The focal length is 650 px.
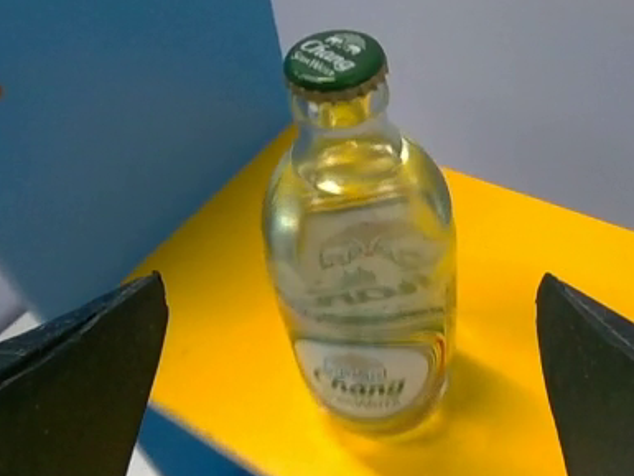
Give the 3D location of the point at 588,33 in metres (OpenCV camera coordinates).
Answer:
(0.190, -0.143, 0.432)

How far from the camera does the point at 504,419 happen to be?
0.26 m

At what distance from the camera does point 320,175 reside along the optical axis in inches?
6.98

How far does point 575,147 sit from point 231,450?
1.221ft

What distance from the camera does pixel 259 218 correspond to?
352 millimetres

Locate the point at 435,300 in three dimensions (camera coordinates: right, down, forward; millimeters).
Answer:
(38, 20, 203)

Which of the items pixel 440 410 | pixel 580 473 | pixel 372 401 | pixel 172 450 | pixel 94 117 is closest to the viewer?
pixel 580 473

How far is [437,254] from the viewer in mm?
193

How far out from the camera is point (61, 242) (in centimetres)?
31.3

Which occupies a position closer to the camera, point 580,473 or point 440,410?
point 580,473

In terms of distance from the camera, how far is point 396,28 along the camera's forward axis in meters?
0.54

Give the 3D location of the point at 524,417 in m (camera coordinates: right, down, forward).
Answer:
(0.083, 0.072, 0.256)

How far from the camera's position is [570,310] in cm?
11.9

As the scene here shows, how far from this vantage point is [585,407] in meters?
0.11

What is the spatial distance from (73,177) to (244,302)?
0.10 m

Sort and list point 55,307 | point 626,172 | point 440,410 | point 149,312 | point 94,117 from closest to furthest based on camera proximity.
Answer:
point 149,312, point 440,410, point 94,117, point 55,307, point 626,172

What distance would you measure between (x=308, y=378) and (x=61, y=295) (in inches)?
5.99

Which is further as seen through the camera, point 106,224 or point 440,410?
point 106,224

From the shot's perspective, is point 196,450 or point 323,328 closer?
point 323,328

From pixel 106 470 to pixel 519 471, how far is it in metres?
0.17

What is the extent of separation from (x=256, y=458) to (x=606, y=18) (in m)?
0.36

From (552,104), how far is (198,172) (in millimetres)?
286

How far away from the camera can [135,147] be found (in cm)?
32.6
